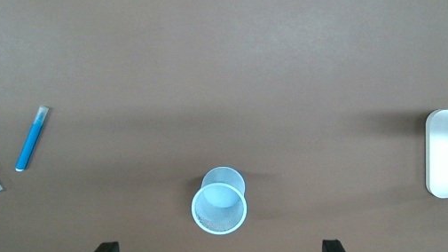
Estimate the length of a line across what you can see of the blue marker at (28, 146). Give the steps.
Physical size: about 12.9 cm
Endpoints: (19, 170), (44, 107)
Apparent size = sqrt((44 - 19)^2 + (170 - 107)^2) = 68 px
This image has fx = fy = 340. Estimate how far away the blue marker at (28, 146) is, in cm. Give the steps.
Depth = focal length * physical size / apparent size = 340 * 12.9 / 68 = 64.5 cm
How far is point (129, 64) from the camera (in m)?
0.614
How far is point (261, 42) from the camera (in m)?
0.608
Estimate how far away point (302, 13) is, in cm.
60.1
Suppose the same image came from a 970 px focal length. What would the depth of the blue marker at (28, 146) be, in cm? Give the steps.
Depth = focal length * physical size / apparent size = 970 * 12.9 / 68 = 184.0 cm
